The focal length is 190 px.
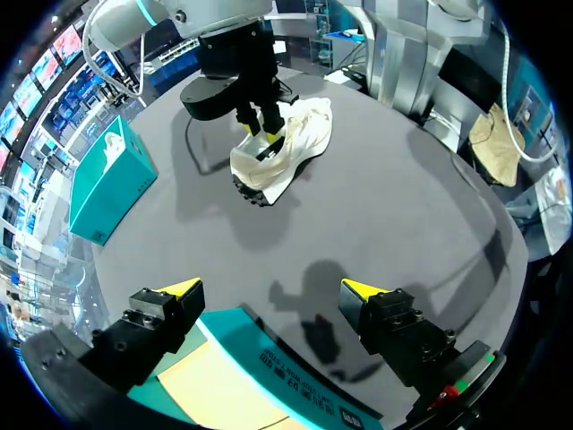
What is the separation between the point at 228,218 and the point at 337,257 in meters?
0.211

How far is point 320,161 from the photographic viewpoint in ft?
1.230

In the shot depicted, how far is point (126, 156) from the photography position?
32.6 centimetres

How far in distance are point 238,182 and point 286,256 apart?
6.21 inches

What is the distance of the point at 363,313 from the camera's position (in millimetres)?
77

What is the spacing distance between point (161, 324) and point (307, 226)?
11.35 inches

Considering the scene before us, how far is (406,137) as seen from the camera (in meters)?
0.369

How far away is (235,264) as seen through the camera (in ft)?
1.045

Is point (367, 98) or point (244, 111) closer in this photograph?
point (244, 111)

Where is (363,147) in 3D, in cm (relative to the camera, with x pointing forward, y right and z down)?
(37.4, 18.3, -14.9)

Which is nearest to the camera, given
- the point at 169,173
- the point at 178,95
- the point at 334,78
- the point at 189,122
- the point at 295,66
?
the point at 169,173

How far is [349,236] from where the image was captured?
30.7 centimetres

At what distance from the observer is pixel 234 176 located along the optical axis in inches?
13.19

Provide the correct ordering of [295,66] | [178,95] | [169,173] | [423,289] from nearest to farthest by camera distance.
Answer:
[423,289]
[169,173]
[178,95]
[295,66]

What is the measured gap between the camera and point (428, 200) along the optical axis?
0.993ft

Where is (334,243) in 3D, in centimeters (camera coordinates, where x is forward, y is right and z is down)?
(30.7, 9.0, 4.8)

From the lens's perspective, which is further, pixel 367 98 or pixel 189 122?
pixel 189 122

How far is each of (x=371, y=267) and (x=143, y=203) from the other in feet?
1.796

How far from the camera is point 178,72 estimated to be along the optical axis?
1.565 m

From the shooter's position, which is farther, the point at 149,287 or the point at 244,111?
the point at 149,287

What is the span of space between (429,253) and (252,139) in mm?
386

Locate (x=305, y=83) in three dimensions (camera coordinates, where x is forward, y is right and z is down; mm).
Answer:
(506, 81, -424)

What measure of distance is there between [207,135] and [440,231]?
2.006 feet
